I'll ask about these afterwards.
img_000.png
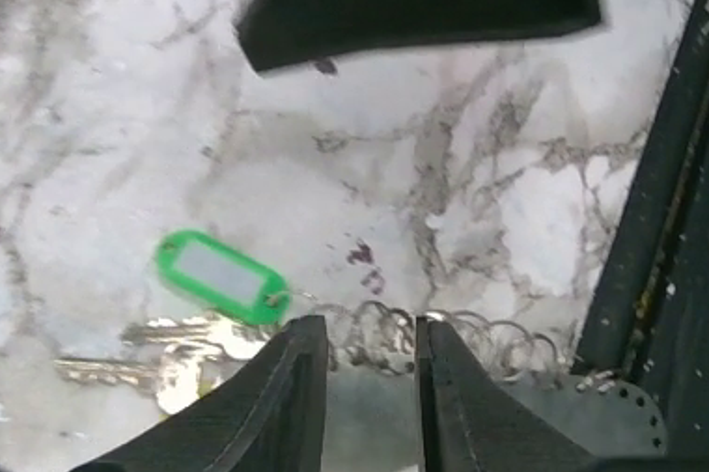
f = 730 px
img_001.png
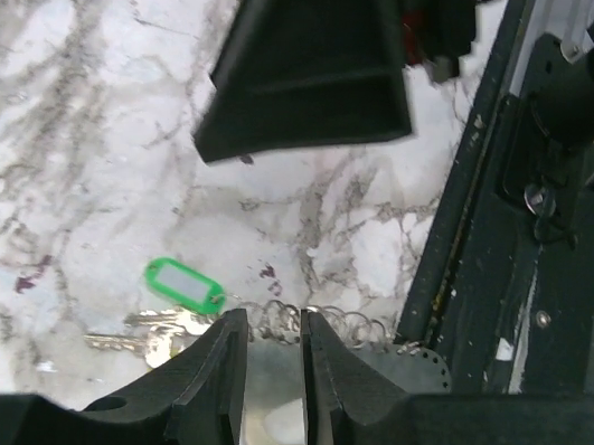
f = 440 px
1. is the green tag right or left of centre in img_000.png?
Left.
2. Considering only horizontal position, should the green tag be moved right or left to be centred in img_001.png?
Right.
